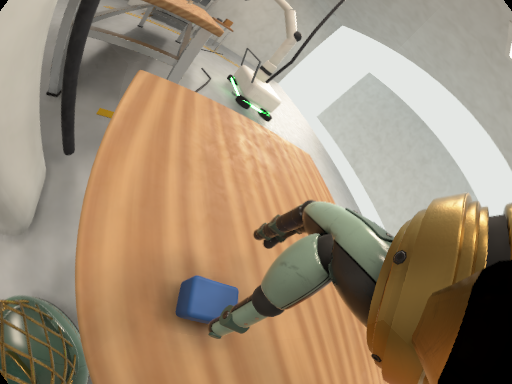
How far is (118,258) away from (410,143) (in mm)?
9107

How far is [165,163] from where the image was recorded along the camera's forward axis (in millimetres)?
243

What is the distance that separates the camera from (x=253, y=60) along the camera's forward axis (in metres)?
6.33

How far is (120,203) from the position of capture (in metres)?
0.17

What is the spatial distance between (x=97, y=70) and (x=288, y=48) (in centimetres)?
245.1

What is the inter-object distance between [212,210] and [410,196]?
831.9 centimetres

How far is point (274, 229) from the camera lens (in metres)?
0.15

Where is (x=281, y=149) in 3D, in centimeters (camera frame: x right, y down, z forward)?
(7.9, -13.2, 57.2)

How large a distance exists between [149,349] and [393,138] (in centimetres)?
925.8

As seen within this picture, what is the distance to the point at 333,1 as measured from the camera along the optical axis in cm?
385.7

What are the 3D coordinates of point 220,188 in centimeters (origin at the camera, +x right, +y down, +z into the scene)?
(-5.6, -0.5, 29.3)

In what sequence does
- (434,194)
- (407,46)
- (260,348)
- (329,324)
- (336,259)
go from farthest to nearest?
(434,194), (407,46), (329,324), (260,348), (336,259)

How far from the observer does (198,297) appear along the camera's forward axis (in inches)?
5.41

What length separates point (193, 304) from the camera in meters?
0.13

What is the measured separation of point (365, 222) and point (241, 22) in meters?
7.73

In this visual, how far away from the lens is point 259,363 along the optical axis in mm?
160

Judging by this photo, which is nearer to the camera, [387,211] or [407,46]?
[407,46]

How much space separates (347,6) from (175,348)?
784.2 cm

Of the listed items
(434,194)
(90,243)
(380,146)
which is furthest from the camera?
(380,146)

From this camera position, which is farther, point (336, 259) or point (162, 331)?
point (162, 331)

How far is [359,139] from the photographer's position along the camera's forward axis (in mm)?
7818

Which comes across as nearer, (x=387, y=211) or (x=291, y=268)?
(x=291, y=268)

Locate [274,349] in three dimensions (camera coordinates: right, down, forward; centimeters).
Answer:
(2.4, 20.4, 18.4)
